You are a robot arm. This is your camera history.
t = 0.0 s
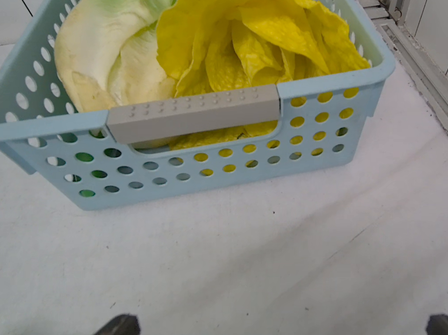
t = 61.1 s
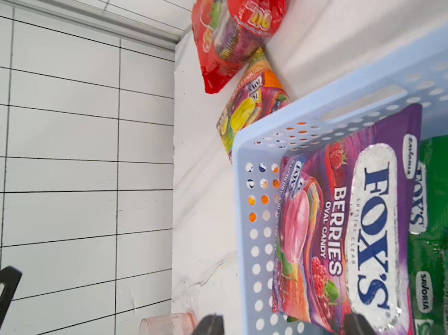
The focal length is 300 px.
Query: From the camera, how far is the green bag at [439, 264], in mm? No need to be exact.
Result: 159 mm
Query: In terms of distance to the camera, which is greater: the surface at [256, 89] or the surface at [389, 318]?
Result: the surface at [256, 89]
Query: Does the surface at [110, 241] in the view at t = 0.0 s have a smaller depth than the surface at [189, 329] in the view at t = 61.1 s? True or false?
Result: true
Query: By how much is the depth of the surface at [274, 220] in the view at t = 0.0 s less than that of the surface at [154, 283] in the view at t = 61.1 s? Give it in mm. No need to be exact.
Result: 473 mm
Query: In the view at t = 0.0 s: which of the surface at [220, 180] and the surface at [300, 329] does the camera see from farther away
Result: the surface at [220, 180]
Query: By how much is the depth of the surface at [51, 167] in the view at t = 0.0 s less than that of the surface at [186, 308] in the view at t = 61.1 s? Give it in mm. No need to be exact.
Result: 399 mm
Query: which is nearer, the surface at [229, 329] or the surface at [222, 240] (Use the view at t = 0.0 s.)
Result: the surface at [229, 329]
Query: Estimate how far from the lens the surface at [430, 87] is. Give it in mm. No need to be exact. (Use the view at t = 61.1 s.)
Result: 160 mm
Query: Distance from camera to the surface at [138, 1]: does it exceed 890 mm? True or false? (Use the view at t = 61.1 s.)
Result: false
